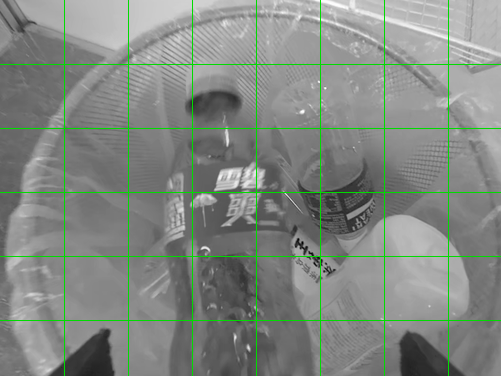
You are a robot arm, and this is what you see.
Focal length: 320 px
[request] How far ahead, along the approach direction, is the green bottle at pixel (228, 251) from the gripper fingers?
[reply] The axial distance from the jaws to the green bottle at pixel (228, 251) is 4.7 centimeters.
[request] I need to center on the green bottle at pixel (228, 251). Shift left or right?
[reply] The lateral correction needed for the green bottle at pixel (228, 251) is to the left.
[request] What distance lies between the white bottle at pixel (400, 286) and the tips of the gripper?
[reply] Measured at the fingertips, my distance to the white bottle at pixel (400, 286) is 9.0 centimeters.
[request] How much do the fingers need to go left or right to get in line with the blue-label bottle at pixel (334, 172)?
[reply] The sideways correction needed to align the end effector with the blue-label bottle at pixel (334, 172) is 6.0 centimeters to the right.
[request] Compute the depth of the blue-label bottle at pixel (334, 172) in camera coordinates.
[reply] Measured from the camera, the blue-label bottle at pixel (334, 172) is 25.7 centimeters away.
